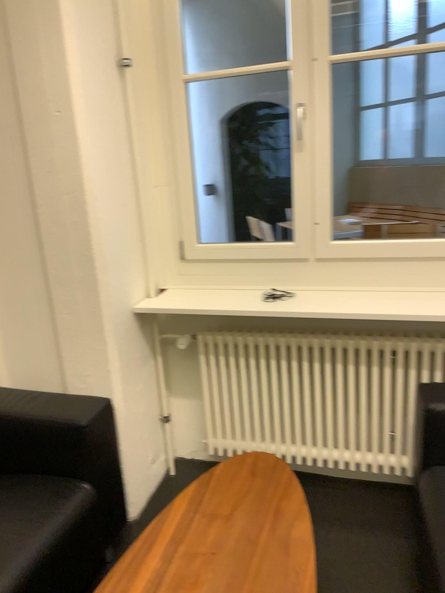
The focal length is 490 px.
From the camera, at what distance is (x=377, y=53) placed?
75.5 inches

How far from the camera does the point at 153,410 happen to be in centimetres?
222

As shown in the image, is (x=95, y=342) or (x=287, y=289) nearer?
(x=95, y=342)

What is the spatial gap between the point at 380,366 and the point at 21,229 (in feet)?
5.03

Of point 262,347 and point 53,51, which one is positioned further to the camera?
point 262,347

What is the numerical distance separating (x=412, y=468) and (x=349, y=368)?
586 millimetres

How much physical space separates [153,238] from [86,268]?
0.42 metres

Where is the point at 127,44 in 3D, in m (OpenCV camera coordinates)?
(-0.37, -0.96, 1.93)

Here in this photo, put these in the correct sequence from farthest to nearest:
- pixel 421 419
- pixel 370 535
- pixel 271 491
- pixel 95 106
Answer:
pixel 421 419 → pixel 370 535 → pixel 95 106 → pixel 271 491

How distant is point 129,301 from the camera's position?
6.59 ft

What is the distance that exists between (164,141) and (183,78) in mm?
287

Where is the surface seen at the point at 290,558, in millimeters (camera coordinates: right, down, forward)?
(188, 738, 1361)

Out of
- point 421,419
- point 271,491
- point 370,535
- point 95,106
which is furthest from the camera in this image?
point 421,419

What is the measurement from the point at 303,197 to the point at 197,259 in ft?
1.89

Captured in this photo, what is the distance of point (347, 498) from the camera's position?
218cm

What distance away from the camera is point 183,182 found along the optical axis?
228 centimetres

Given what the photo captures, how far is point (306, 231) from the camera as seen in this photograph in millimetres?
2141

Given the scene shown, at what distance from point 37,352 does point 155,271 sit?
62 cm

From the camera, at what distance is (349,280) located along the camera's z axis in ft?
6.99

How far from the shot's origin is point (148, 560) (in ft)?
4.56

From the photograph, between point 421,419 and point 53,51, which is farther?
point 421,419

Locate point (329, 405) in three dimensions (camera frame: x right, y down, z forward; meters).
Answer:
(0.45, 0.49, 2.08)

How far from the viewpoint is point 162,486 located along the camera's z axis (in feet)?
7.51
